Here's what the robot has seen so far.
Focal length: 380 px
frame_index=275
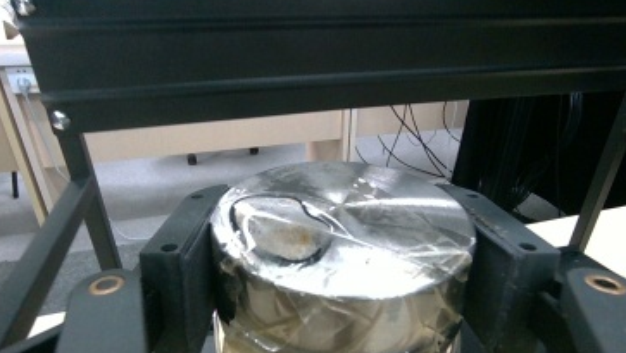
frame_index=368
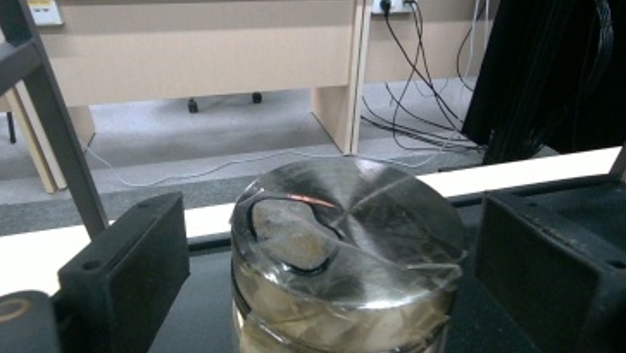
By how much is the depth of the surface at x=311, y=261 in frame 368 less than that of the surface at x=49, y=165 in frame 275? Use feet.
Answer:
4.0 ft.
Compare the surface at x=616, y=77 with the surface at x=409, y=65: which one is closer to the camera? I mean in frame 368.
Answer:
The surface at x=616, y=77.
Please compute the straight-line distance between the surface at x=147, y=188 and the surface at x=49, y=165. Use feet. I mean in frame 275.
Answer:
2.0 ft.
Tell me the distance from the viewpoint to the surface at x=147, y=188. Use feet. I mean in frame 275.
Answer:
6.1 ft.
